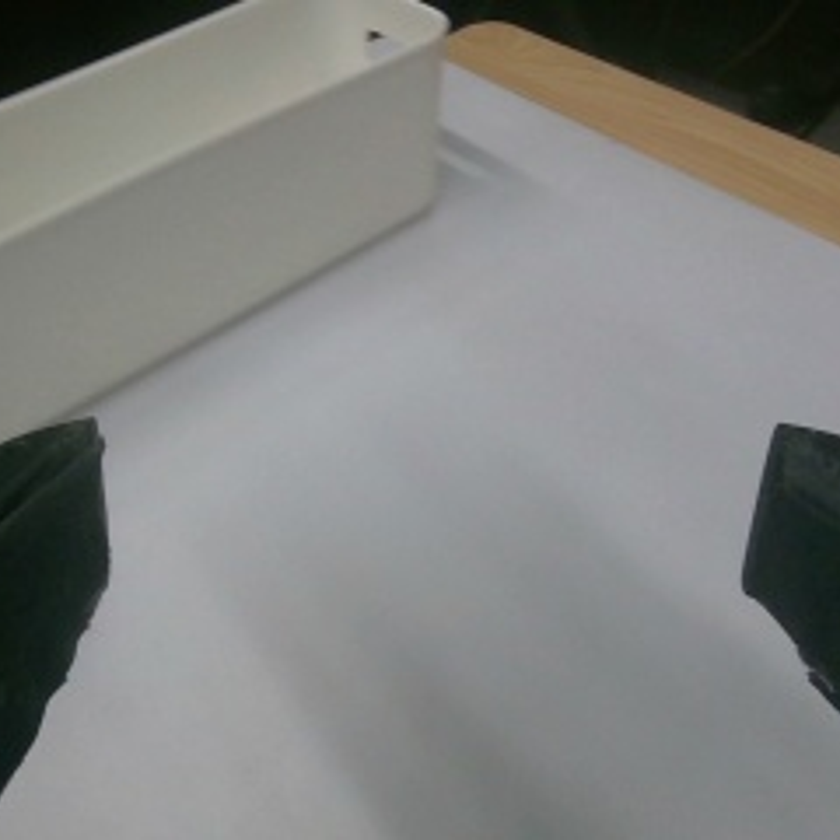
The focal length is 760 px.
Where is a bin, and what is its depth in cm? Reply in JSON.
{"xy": [138, 194], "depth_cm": 28.1}
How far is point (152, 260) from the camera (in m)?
0.30
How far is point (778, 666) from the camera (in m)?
0.24
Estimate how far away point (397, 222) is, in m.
0.38
